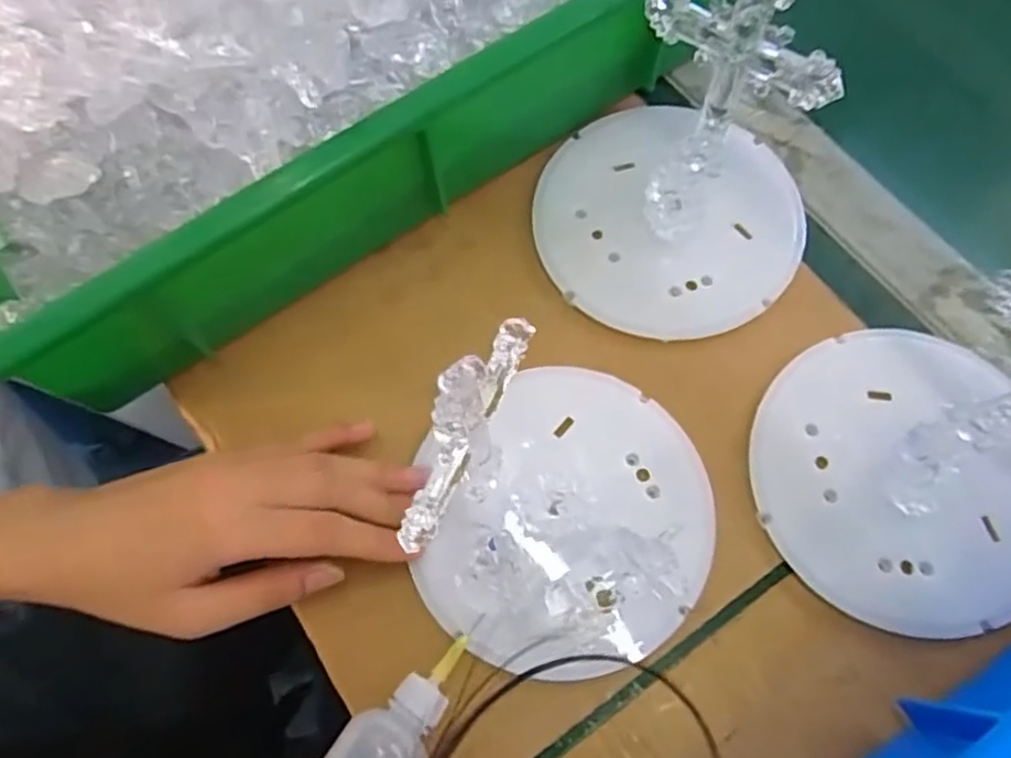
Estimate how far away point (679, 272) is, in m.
0.34
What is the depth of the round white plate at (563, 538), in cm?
30.5
